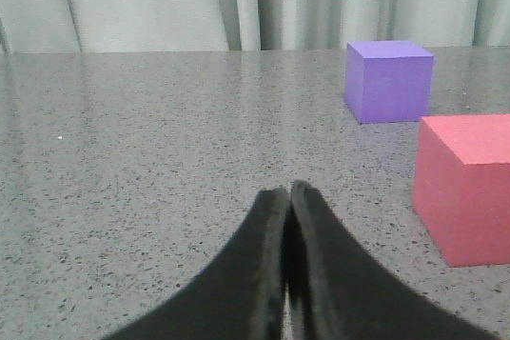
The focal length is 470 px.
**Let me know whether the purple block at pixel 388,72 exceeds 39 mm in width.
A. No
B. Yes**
B

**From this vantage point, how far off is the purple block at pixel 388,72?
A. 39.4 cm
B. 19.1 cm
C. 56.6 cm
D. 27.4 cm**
A

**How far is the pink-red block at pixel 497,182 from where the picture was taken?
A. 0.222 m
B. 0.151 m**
A

